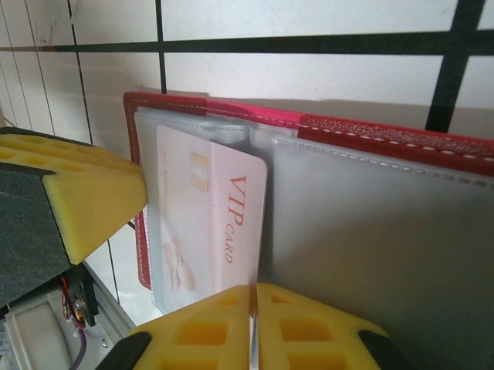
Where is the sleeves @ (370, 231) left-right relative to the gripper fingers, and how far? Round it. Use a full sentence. The arm's lateral step to align the jaws with the sleeves @ (370, 231) is 3cm right.
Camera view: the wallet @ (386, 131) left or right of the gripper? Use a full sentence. The side of the gripper that the wallet @ (386, 131) is on is the right.
